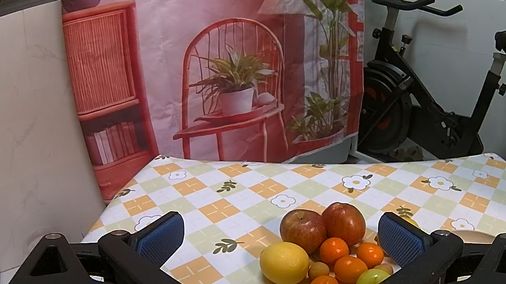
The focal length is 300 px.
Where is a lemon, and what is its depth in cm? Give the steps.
Pixel: (282, 261)
Endpoints: (259, 263), (308, 263)
Apparent size = 308 − 259 = 49 px
Real size ≈ 6.0 cm
Distance = focal length × real size ÷ apparent size = 300 × 6.0 ÷ 49 = 36.7 cm
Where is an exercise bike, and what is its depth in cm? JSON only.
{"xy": [390, 119], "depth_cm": 150.9}
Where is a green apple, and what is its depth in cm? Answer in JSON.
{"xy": [370, 278], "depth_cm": 31.4}
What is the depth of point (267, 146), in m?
1.210
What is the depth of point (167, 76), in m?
0.862
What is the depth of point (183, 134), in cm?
96.2
